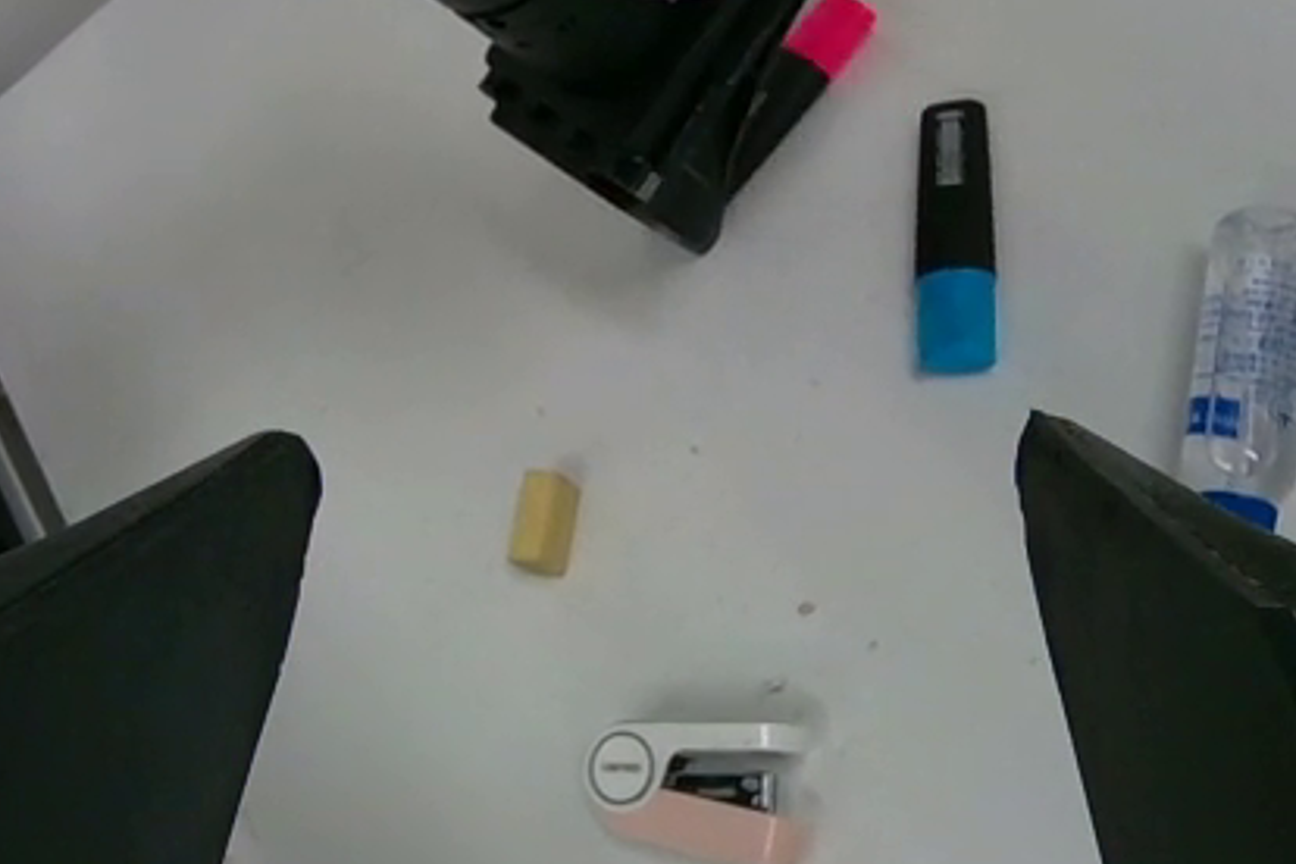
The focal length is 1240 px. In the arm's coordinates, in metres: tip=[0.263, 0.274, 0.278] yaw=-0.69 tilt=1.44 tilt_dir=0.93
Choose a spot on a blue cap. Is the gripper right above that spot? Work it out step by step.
Blue cap: pixel (956, 298)
Where the gripper would land: (977, 802)
Offset right in the image ≈ 0.015 m
Offset up in the image ≈ 0.152 m
Image right, in the arm's axes = (cos(yaw), sin(yaw)) = (cos(-0.69), sin(-0.69)) = (0.771, -0.637)
Image up, in the arm's axes = (-sin(yaw), cos(yaw)) = (0.637, 0.771)
Move = offset right × image right + offset up × image up = 0.015 × (0.771, -0.637) + 0.152 × (0.637, 0.771) = (0.108, 0.108) m
New position = tip + move = (0.263, 0.274) + (0.108, 0.108) = (0.371, 0.382) m
Length of the move = √(0.108² + 0.108²) = 0.153 m
Lined up (within 0.02 m)? 0.153 ≥ 0.02, so no
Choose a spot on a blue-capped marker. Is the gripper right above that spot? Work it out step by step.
Blue-capped marker: pixel (956, 161)
Where the gripper would land: (977, 802)
Offset right in the image ≈ 0.020 m
Offset up in the image ≈ 0.206 m
Image right, in the arm's axes = (cos(yaw), sin(yaw)) = (cos(-0.69), sin(-0.69)) = (0.771, -0.637)
Image up, in the arm's axes = (-sin(yaw), cos(yaw)) = (0.637, 0.771)
Move = offset right × image right + offset up × image up = 0.020 × (0.771, -0.637) + 0.206 × (0.637, 0.771) = (0.147, 0.146) m
New position = tip + move = (0.263, 0.274) + (0.147, 0.146) = (0.410, 0.420) m
Length of the move = √(0.147² + 0.146²) = 0.207 m
Lined up (within 0.02 m)? 0.207 ≥ 0.02, so no
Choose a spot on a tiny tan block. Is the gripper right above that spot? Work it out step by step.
Tiny tan block: pixel (546, 521)
Where the gripper would land: (977, 802)
Offset right in the image ≈ -0.130 m
Offset up in the image ≈ 0.093 m
Image right, in the arm's axes = (cos(yaw), sin(yaw)) = (cos(-0.69), sin(-0.69)) = (0.771, -0.637)
Image up, in the arm's axes = (-sin(yaw), cos(yaw)) = (0.637, 0.771)
Move = offset right × image right + offset up × image up = -0.130 × (0.771, -0.637) + 0.093 × (0.637, 0.771) = (-0.041, 0.155) m
New position = tip + move = (0.263, 0.274) + (-0.041, 0.155) = (0.222, 0.429) m
Length of the move = √((-0.041)² + 0.155²) = 0.160 m
Lined up (within 0.02 m)? 0.160 ≥ 0.02, so no
